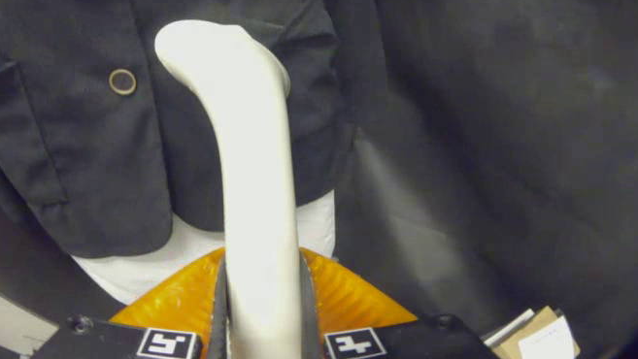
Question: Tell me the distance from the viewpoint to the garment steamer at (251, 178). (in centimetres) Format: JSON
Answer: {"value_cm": 13.3}

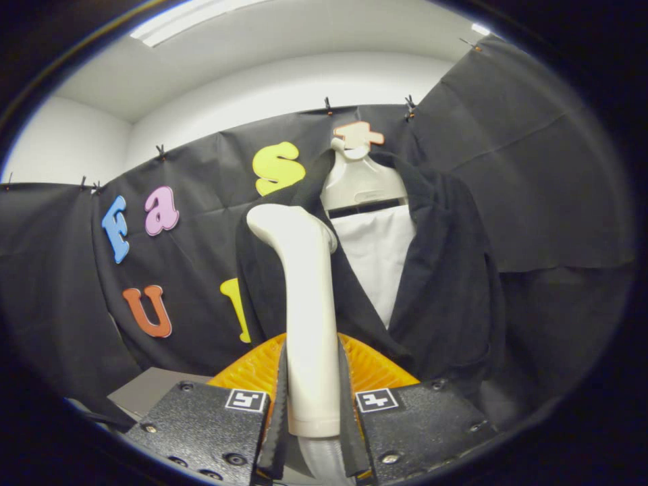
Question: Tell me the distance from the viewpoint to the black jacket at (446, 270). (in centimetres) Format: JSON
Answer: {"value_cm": 28.7}

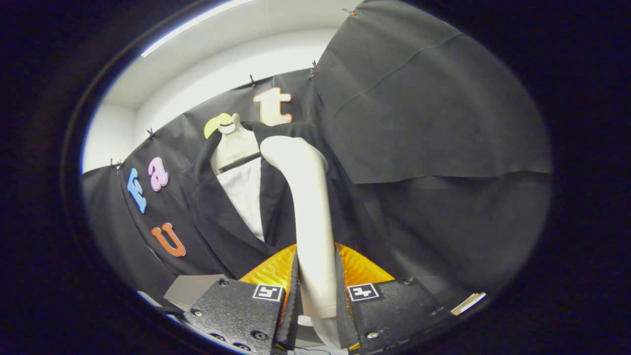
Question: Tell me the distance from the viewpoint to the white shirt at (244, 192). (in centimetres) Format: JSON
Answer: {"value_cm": 32.6}

